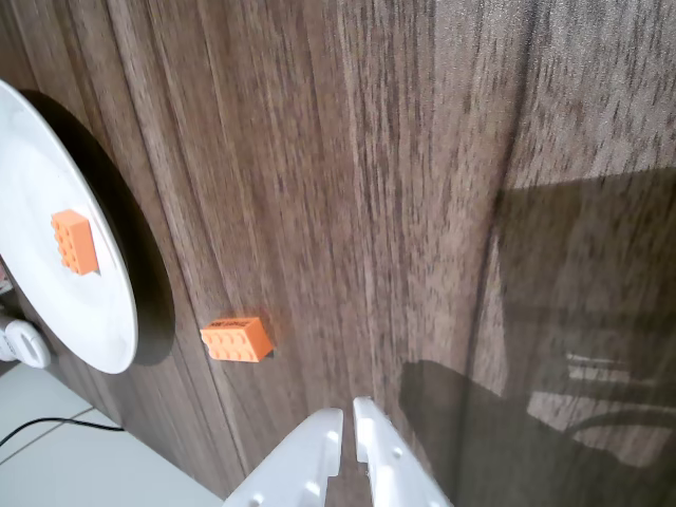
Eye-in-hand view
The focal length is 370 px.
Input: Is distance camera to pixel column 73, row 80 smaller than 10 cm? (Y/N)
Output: N.
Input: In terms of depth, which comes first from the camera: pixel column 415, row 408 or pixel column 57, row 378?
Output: That's pixel column 415, row 408.
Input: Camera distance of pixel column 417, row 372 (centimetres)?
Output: Somewhere near 12.9 cm.
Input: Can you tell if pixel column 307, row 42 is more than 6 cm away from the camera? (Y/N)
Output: Y.
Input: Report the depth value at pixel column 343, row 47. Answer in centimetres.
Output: That's 9.9 cm.
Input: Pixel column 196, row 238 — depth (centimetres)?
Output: About 17.2 cm.
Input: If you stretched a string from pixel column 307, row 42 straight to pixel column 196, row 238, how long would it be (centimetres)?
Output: It's about 9.8 cm.
